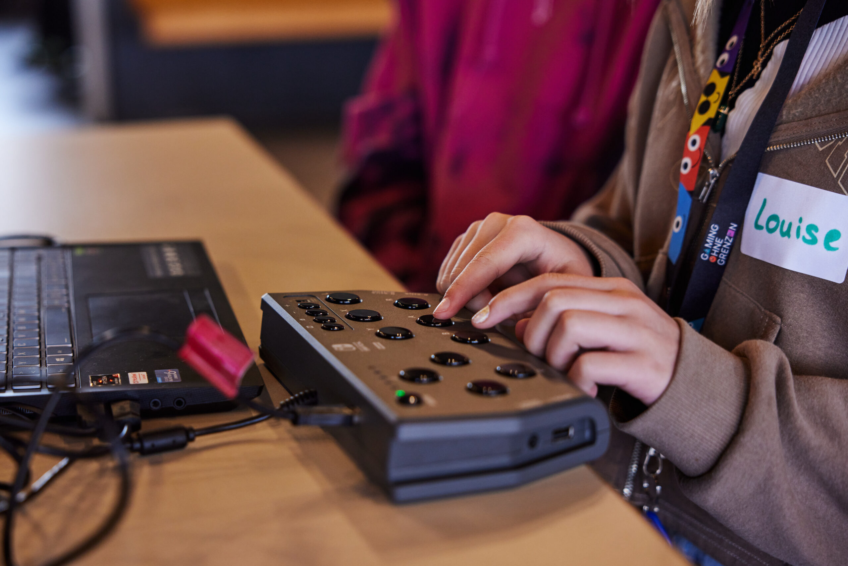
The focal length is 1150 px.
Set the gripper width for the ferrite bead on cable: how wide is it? roughly 16 mm
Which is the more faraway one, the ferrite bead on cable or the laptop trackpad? the laptop trackpad
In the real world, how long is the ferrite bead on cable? roughly 43 mm
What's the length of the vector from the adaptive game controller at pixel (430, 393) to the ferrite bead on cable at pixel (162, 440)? roughly 195 mm
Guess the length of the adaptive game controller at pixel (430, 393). roughly 240 mm
